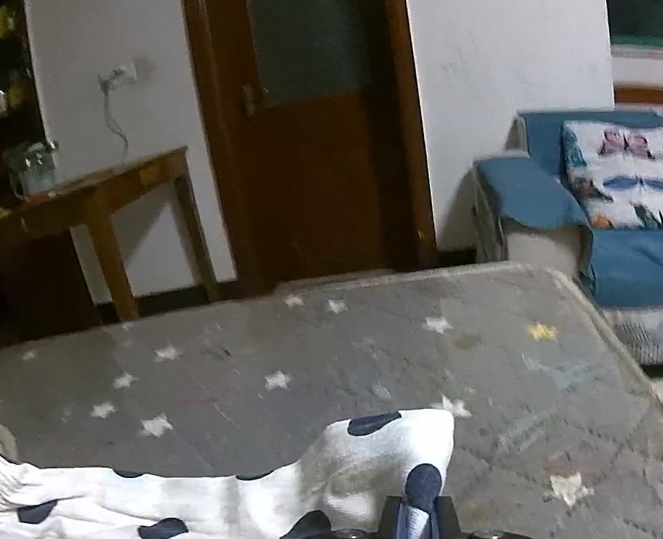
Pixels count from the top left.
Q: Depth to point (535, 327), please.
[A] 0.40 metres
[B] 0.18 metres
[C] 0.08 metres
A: A
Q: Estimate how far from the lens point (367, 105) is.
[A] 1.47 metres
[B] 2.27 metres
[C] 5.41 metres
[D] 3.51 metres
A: B
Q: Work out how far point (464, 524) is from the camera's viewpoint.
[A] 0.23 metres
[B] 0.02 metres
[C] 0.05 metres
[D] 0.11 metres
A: A
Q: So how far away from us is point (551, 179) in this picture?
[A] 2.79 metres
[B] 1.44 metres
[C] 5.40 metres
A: B
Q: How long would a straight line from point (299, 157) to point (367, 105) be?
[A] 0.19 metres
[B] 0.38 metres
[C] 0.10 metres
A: B
